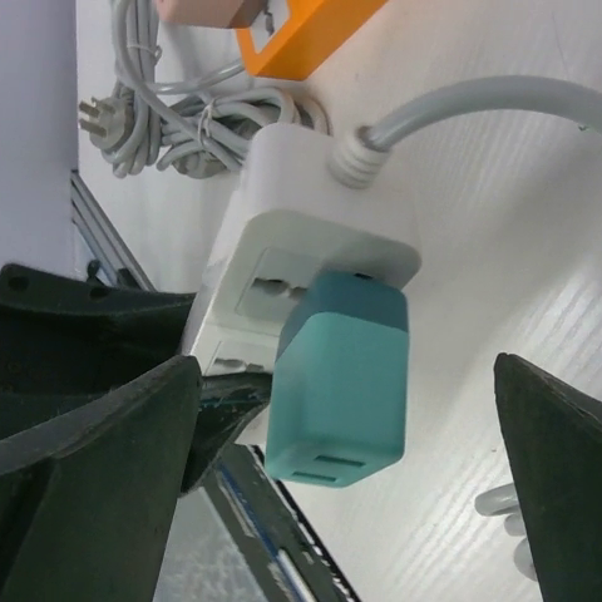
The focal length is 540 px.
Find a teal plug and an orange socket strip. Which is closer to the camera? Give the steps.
Teal plug: at (339, 383), depth ≈ 12.8 cm
Orange socket strip: at (302, 28), depth ≈ 24.5 cm
Compare the depths: 12.8 < 24.5
Answer: teal plug
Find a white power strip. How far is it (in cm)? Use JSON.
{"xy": [306, 226], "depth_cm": 12.9}
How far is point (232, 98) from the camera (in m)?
0.313
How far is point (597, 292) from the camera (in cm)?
18.7
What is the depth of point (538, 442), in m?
0.115
